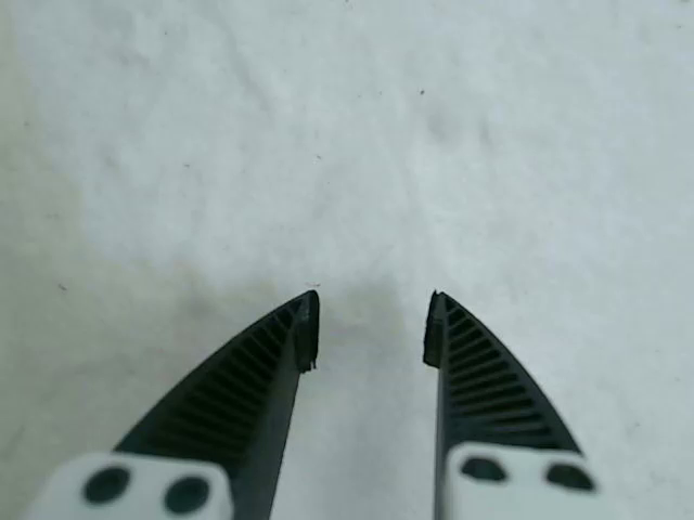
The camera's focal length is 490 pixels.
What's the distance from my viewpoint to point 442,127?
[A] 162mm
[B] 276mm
A
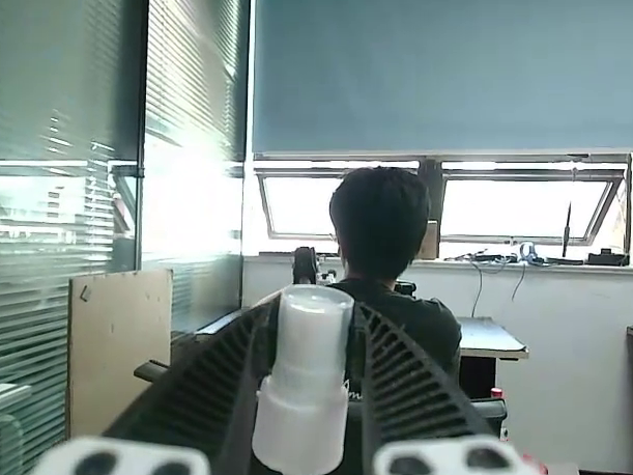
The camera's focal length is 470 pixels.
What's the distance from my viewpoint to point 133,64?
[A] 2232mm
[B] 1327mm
B
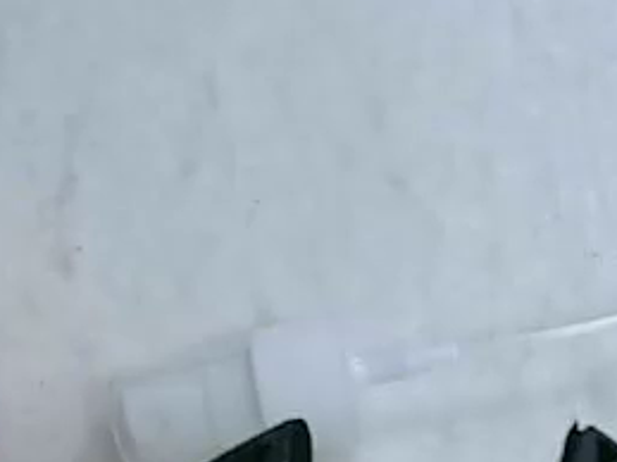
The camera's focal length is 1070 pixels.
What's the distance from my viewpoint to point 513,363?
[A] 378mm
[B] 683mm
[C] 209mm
C
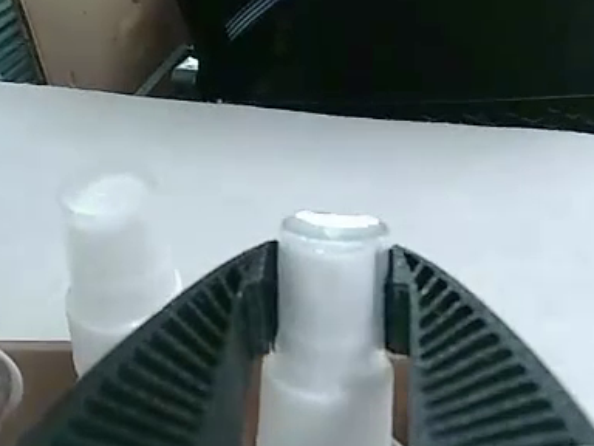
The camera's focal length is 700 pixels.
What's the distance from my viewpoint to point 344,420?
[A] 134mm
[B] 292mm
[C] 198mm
A
